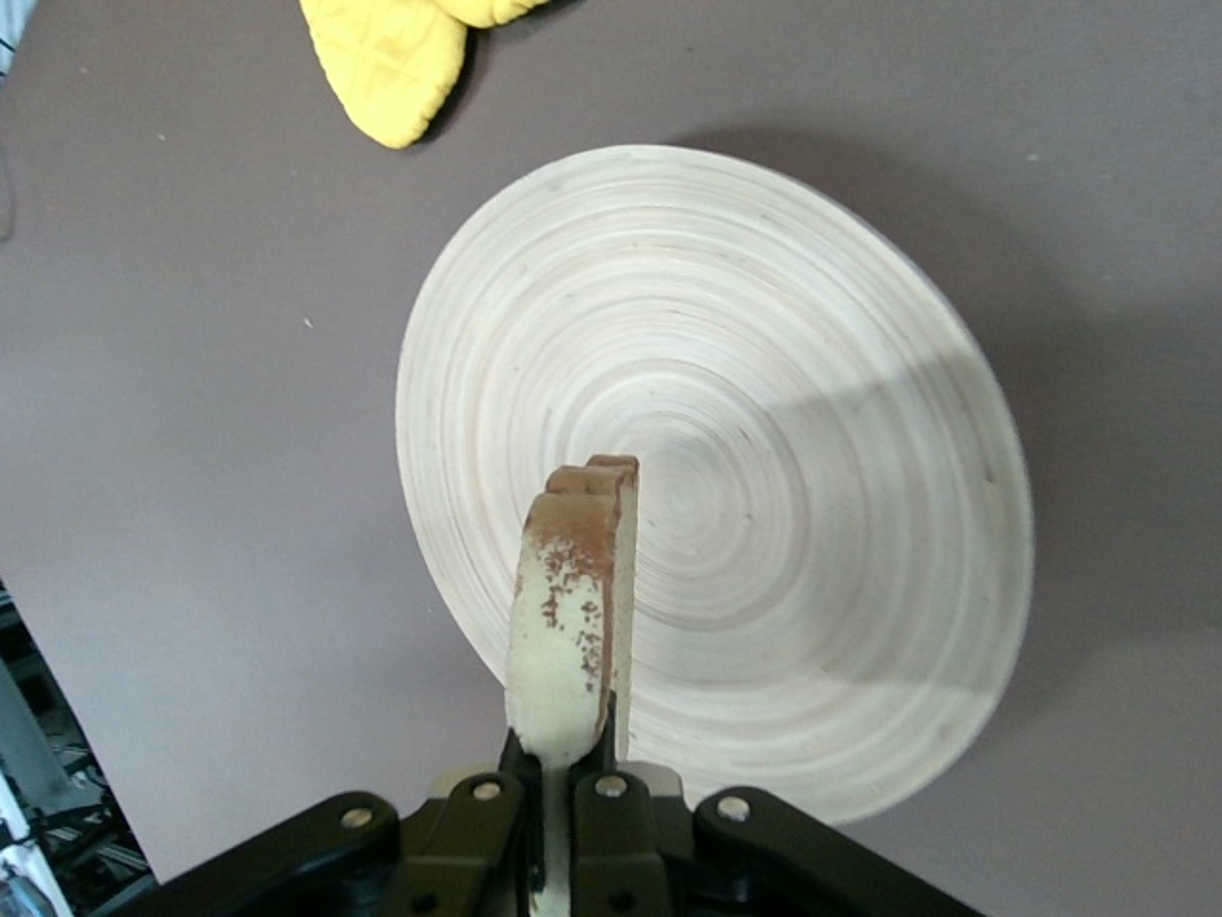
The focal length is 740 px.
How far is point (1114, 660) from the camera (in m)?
0.269
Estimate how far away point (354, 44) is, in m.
0.361
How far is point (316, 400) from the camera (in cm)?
50.3
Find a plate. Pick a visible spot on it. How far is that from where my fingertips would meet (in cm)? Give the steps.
Where the fingertips would meet: pixel (566, 730), depth: about 16.4 cm
Plate: pixel (673, 306), depth: about 30.2 cm
Ahead = object depth - fingertip depth = 30.2 - 16.4 = 13.8 cm
Right of the fingertips: about 3.4 cm
Down from the fingertips: about -12.3 cm
Straight-line distance = sqrt(ahead^2 + right^2 + down^2) = sqrt(13.8^2 + 3.4^2 + (-12.3)^2) = 18.8 cm
